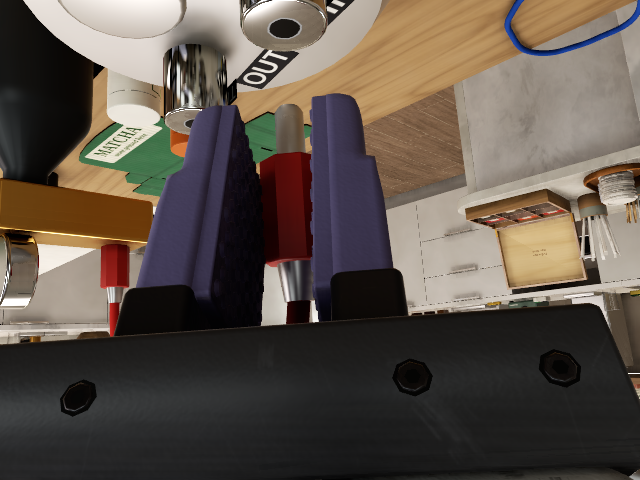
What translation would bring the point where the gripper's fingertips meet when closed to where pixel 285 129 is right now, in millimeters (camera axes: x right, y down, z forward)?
(-1, -10, 7)

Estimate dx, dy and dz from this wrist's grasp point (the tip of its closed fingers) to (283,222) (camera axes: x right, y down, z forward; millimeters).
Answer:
(-1, 16, -2)

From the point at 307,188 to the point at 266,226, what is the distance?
0.01 metres

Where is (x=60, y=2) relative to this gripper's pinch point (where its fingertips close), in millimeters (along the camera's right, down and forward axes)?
(-73, -55, 30)

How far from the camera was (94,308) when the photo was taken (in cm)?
318.0

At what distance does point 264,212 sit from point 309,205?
1.2 cm

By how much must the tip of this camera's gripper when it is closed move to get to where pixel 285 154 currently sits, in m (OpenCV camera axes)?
(-0.001, -0.002, 0.001)

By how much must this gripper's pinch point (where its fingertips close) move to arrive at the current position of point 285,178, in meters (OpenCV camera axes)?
(0.000, 0.005, 0.000)

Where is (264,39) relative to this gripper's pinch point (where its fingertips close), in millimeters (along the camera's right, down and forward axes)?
(-9, -41, 25)

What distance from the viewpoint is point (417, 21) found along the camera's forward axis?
0.50m

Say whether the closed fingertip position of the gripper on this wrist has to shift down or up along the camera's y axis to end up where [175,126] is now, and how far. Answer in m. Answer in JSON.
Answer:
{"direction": "up", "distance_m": 0.027}

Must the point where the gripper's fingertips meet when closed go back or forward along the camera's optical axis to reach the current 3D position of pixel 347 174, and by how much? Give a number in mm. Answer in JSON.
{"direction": "back", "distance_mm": 34}

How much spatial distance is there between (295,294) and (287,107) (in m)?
0.05

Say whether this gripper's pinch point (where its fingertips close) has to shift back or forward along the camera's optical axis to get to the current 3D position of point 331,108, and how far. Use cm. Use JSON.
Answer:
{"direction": "back", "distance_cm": 2.0}

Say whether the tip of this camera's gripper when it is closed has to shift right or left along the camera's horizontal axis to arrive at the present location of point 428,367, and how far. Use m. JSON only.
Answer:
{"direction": "right", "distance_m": 0.022}

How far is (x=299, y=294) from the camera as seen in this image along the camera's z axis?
5.04 inches

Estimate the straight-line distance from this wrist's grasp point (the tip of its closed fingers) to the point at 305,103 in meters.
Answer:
0.55

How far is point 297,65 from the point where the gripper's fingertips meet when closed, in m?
0.11

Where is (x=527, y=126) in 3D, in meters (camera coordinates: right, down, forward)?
(0.715, -0.391, 1.739)

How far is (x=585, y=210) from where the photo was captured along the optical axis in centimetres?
163.7
